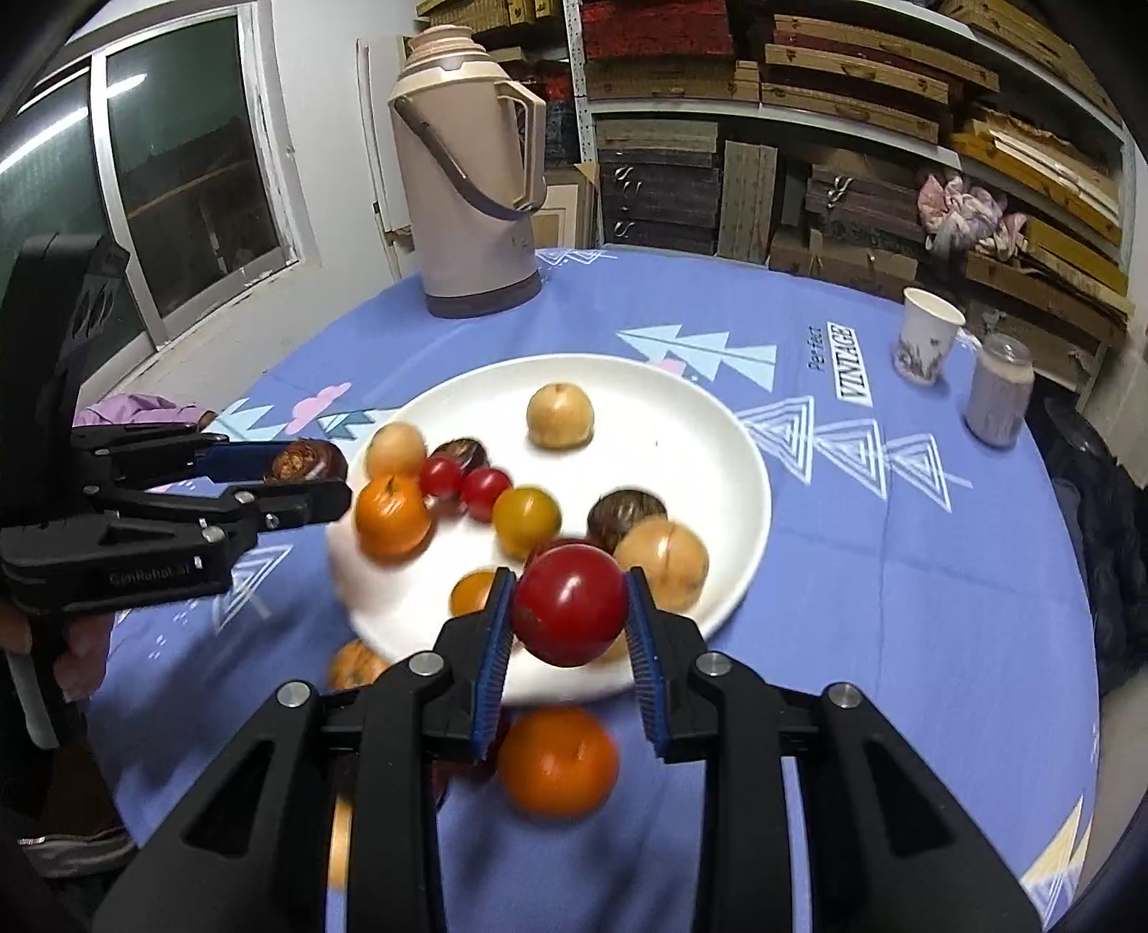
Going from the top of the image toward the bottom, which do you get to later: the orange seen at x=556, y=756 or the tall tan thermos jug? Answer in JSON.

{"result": "the orange"}

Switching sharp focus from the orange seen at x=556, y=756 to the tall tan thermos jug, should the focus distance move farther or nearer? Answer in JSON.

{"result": "farther"}

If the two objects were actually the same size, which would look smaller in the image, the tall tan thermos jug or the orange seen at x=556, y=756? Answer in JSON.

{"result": "the tall tan thermos jug"}

